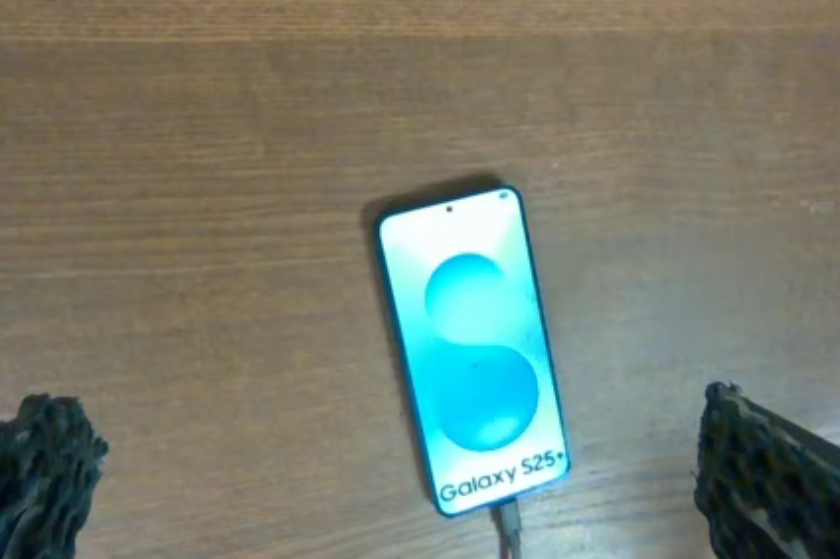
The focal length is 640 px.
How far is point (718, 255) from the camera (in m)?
0.360
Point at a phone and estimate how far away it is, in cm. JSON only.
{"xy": [453, 243], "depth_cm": 31.1}
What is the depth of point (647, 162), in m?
0.345
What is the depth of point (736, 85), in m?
0.357
